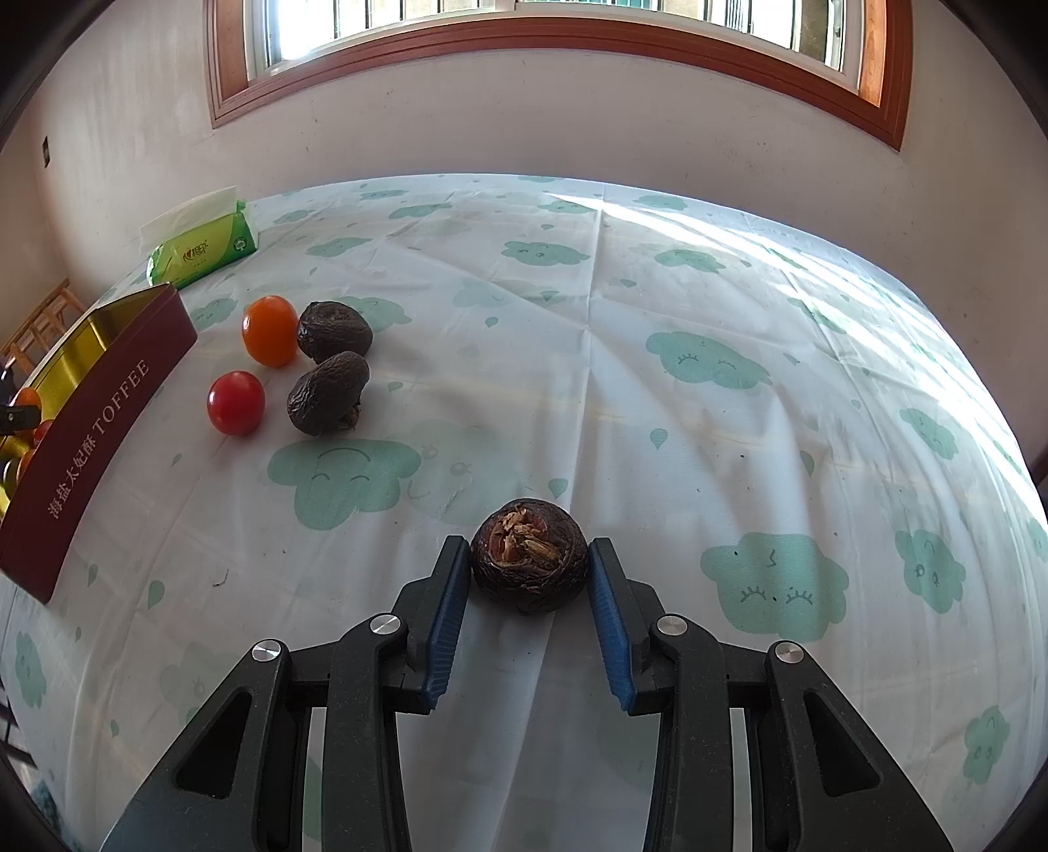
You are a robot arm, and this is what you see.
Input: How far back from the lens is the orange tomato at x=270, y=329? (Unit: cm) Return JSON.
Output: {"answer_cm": 17.3}
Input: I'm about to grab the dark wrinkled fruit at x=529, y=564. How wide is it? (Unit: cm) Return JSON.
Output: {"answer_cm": 3.3}
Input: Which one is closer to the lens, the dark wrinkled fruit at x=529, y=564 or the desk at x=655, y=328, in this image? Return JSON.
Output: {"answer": "dark wrinkled fruit"}
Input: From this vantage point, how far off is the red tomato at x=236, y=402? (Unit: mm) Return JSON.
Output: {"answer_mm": 147}
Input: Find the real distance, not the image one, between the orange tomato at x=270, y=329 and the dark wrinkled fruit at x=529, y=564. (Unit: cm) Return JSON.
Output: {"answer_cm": 17.4}
